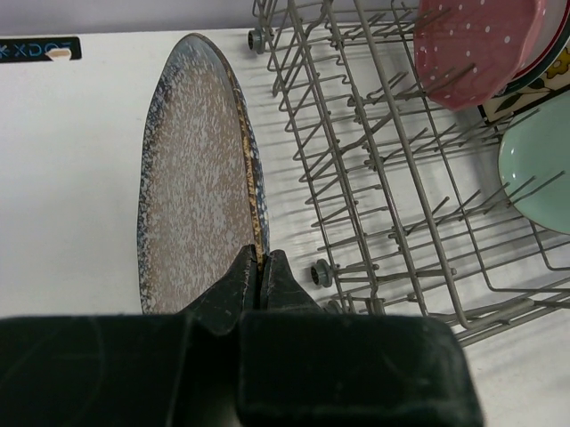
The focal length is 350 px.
Estimate how far from the lens pixel (x=534, y=35) is. Report lengths in mm. Answer in JSON.

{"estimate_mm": 348}

Is the plate near (x=191, y=178) set back farther from the camera than pixel (x=40, y=43)? Answer in JSON.

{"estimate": false}

If I'm looking through this camera, how far away is pixel (x=295, y=213) (mm)? Answer in JSON.

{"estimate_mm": 463}

Find the depth of pixel (x=423, y=262). Report lengths in mm. Answer in JSON.

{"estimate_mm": 482}

need distance the plate near (x=191, y=178) to pixel (x=522, y=21)
Report lengths in mm. Answer in JSON.

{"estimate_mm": 369}

Along the viewing direction, how far away is pixel (x=522, y=21) (mm)? Answer in JSON.

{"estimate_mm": 348}

